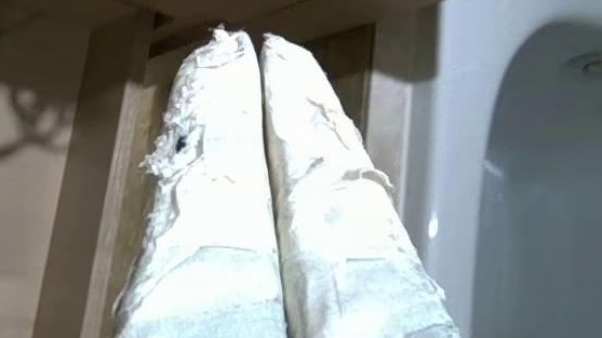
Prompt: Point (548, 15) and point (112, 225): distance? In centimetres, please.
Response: They're about 46 centimetres apart.

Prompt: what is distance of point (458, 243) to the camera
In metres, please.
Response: Looks like 0.59 metres.

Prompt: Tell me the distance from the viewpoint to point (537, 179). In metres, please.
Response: 1.18 metres.

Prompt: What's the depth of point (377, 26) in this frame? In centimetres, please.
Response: Point (377, 26) sits about 59 centimetres away.

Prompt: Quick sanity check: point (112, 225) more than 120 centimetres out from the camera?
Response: No

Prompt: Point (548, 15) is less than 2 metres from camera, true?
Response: Yes

